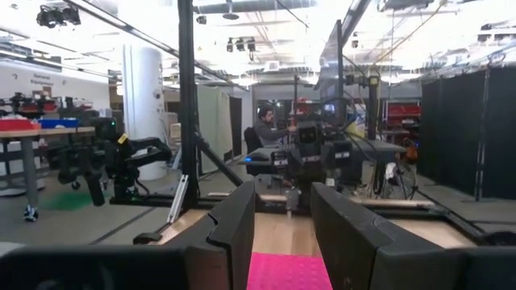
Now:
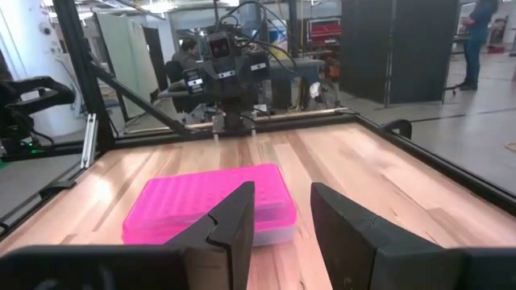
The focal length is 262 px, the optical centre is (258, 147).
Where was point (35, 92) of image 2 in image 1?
[146, 149]
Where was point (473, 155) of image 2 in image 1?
out of view
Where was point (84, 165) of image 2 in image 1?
[169, 220]
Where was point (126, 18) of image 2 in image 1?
[218, 90]
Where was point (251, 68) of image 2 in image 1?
[336, 155]
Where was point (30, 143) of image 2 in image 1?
[132, 192]
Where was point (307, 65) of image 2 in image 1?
[386, 151]
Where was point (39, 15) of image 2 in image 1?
[156, 84]
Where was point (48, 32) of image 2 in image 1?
[158, 97]
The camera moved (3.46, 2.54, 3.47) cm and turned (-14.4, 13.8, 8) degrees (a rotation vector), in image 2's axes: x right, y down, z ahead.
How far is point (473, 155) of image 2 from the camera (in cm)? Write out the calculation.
Match in image 1: out of view, so can't triangulate
Estimated depth ≈ 240.6 cm
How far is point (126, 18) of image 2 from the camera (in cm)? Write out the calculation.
Match in image 1: (218, 90)
Lens distortion: small
With the camera's turn undone = (218, 90) rotated by (14.4, -13.8, -8) degrees = (128, 20)
Disparity in x = 128 − 126 = 2 px, too small to triangulate
Estimated depth ≈ 446.8 cm
